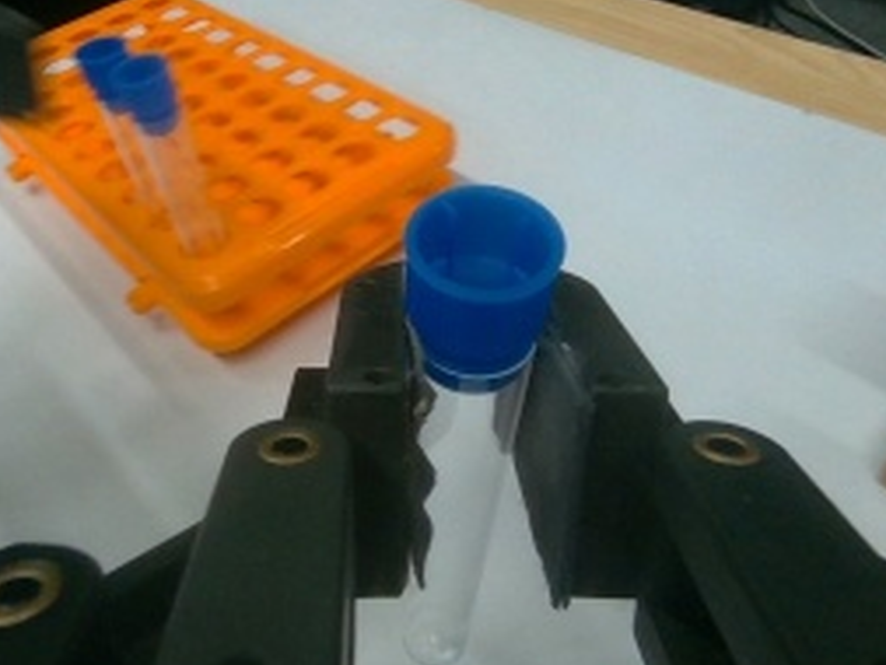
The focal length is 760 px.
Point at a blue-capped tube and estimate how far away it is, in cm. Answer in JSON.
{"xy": [155, 124], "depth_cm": 21.7}
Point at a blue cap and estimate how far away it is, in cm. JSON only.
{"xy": [485, 239], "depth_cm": 7.0}
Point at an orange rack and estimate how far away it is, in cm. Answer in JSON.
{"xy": [323, 155], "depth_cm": 29.3}
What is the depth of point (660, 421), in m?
0.074
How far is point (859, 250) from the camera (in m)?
0.284
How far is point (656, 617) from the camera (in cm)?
7.3
